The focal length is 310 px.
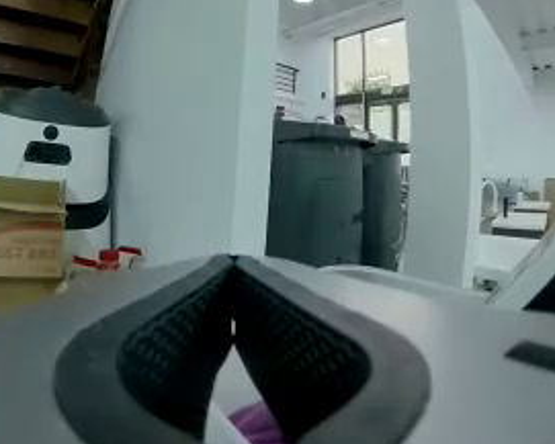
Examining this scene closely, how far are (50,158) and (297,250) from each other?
35.26 inches

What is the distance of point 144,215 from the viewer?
3.444 ft

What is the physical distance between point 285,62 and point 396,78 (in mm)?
2413

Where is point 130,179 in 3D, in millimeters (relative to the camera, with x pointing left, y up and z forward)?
(591, 147, 1167)

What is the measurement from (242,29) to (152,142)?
558mm

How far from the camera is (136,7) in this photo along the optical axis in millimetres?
1191

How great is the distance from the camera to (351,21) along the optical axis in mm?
5892

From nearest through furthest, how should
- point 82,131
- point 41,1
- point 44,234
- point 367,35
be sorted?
point 44,234 → point 82,131 → point 41,1 → point 367,35

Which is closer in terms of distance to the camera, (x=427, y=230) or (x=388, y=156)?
(x=427, y=230)

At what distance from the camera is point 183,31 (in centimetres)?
79.0

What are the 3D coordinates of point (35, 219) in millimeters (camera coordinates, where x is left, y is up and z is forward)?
(685, -43, 765)

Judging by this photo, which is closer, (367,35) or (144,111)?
(144,111)

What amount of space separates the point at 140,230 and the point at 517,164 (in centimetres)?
559.4

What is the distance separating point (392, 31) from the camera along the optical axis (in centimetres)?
572.6

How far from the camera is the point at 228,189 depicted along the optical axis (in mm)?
657

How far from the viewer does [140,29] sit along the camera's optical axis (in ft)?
3.678

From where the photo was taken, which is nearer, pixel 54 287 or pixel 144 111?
pixel 54 287

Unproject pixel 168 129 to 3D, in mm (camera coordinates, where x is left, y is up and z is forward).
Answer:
(330, 267, 874)

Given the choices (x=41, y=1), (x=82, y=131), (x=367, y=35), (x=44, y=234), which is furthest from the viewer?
(x=367, y=35)

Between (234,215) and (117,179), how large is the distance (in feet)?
3.081

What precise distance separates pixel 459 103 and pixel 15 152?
5.225 feet

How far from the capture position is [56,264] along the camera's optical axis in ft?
2.713

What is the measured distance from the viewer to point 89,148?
1.004 meters
